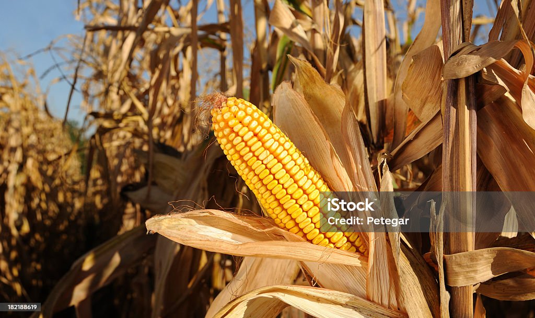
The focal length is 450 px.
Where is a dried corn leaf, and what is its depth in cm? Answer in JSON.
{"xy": [245, 237], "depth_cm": 36.5}
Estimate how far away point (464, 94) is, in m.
0.325
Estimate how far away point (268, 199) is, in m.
0.354
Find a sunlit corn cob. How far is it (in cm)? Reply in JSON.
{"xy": [276, 173], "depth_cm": 34.6}
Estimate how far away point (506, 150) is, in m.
0.346
